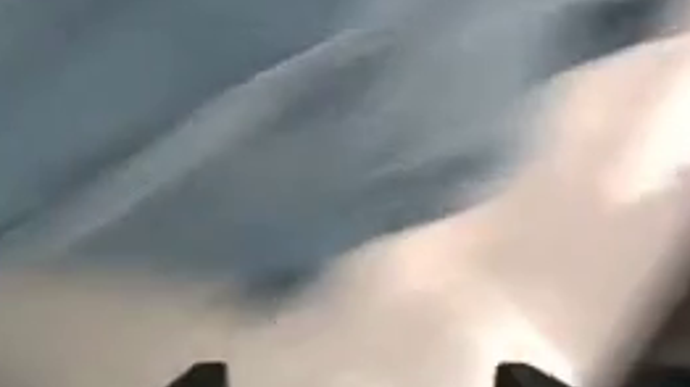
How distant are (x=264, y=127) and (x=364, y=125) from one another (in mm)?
31

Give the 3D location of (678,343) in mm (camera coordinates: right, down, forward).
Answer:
(123, 56, 323)

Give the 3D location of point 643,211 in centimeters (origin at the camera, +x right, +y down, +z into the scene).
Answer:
(10.2, 0.7, 30.2)

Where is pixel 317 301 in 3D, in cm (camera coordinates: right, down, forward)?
(-0.9, 3.2, 24.8)

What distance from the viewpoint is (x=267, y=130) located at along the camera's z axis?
0.231 m

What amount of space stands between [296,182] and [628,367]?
6.07 inches

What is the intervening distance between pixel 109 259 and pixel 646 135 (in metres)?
0.184

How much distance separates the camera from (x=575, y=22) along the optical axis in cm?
27.4

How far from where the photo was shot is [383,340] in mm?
262

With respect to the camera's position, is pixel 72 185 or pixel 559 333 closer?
pixel 72 185

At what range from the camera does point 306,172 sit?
239 millimetres

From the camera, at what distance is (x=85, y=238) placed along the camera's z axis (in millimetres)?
213

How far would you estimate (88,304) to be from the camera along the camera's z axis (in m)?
0.216

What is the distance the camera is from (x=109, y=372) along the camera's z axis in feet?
0.727

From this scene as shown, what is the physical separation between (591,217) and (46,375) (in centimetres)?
18.2

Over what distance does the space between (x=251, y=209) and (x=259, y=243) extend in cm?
1.0

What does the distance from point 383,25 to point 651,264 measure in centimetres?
13.9

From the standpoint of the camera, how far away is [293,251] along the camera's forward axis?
0.242 metres

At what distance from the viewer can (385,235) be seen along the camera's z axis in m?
0.256
